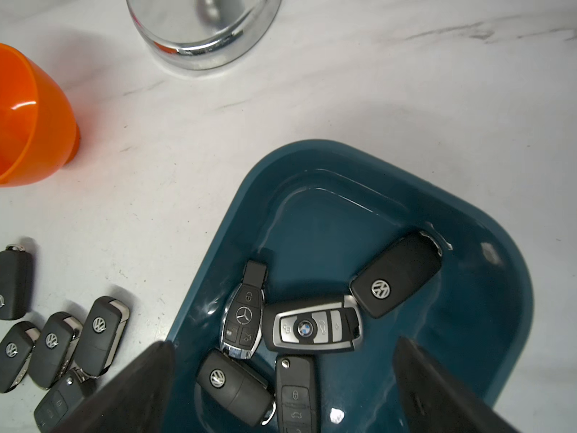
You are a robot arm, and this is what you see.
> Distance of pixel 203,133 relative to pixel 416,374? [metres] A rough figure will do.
0.22 m.
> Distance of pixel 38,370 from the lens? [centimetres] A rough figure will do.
22 cm.
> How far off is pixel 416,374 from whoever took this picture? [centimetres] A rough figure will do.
8 cm.
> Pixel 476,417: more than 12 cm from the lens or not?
No.
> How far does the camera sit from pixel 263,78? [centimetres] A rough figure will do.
22 cm.
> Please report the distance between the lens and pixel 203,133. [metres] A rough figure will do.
0.22 m.
